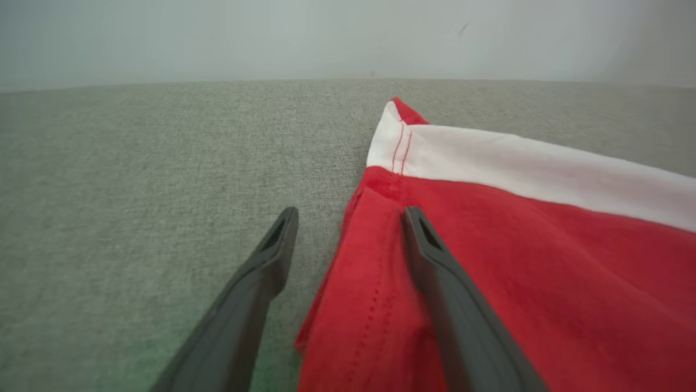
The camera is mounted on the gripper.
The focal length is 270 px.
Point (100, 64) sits 253 mm from the camera.
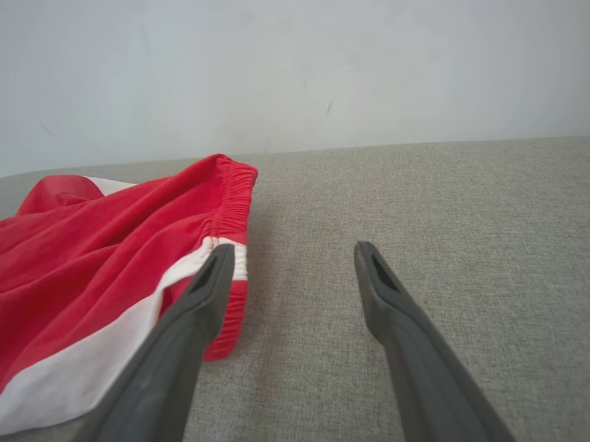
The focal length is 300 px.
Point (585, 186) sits 194 mm from the camera.
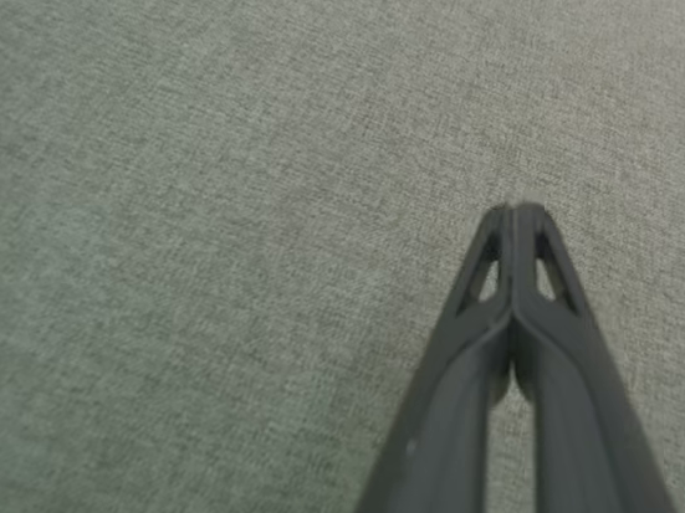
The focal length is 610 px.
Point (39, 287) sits 141 mm from the camera.
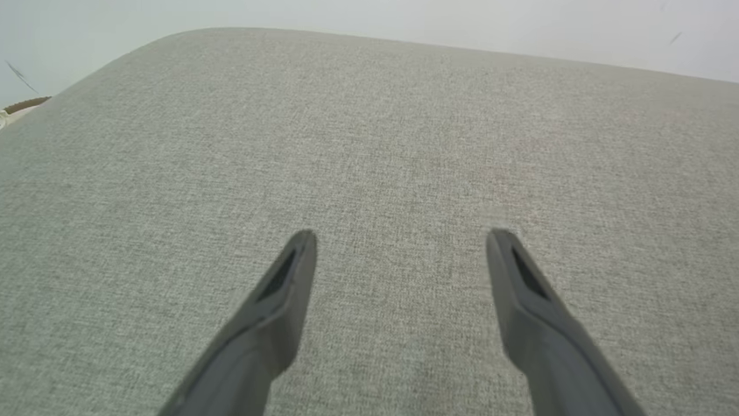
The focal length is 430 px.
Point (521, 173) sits 227 mm from the camera.
